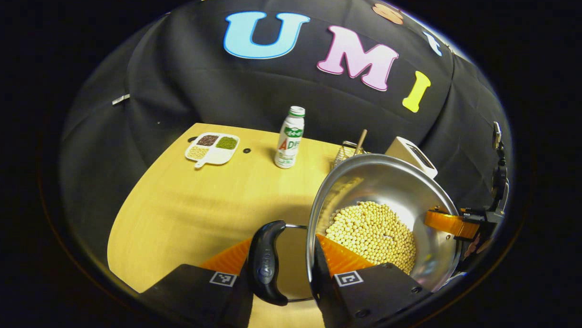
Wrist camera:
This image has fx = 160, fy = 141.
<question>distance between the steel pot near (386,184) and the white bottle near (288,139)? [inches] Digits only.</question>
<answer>10.5</answer>
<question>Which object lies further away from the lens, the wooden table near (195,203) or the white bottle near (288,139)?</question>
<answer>white bottle</answer>
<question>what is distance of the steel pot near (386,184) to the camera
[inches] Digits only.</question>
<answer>8.6</answer>
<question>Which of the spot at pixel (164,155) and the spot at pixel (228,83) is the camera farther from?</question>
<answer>spot at pixel (228,83)</answer>
